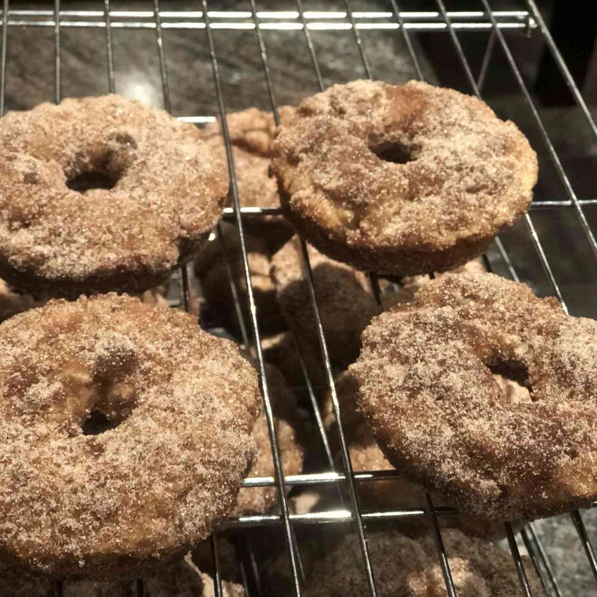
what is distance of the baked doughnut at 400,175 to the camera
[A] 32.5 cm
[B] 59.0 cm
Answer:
[A]
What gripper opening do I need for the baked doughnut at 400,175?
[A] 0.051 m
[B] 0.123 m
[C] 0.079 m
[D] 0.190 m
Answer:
[C]
